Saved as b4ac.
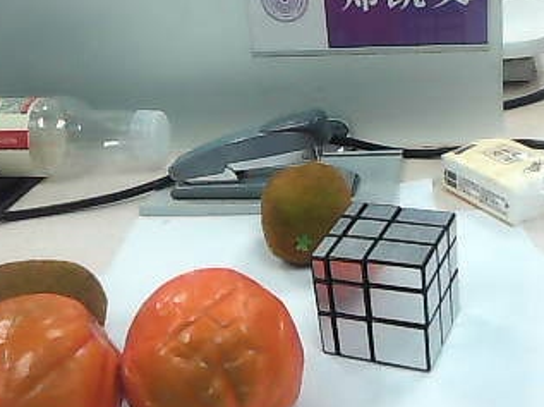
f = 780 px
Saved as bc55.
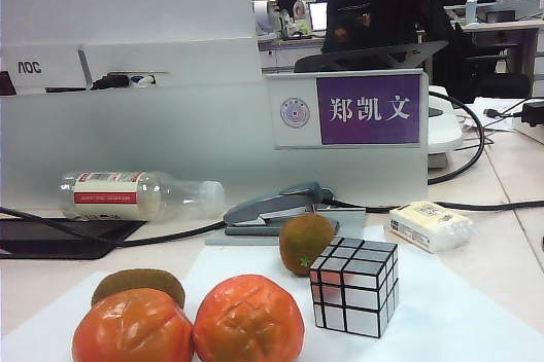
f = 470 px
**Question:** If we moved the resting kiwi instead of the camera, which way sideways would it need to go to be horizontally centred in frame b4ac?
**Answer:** right

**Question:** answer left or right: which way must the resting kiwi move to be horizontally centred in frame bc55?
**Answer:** right

